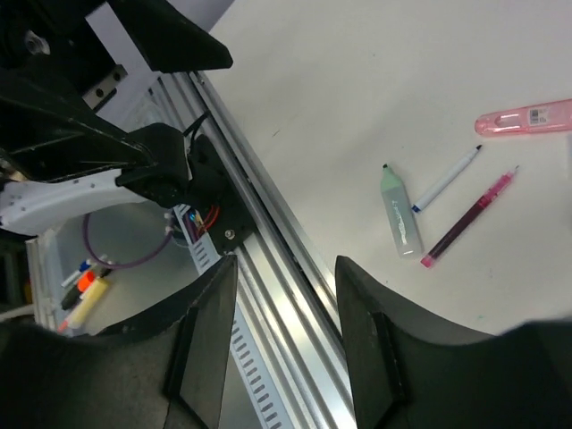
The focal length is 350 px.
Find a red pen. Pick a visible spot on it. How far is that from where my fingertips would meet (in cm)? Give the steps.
Where the fingertips would meet: at (285, 264), depth ≈ 14.9 cm
Red pen: at (505, 180), depth ≈ 31.7 cm
Ahead = object depth − fingertip depth = 31.7 − 14.9 = 16.8 cm
Right of the fingertips ≈ 19.9 cm
Down from the fingertips ≈ -5.3 cm
Straight-line distance = √(ahead² + right² + down²) = √(16.8² + 19.9² + (-5.3)²) = 26.6 cm
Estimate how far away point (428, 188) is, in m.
0.356
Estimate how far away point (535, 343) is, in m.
0.033
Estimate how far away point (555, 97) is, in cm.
31.1
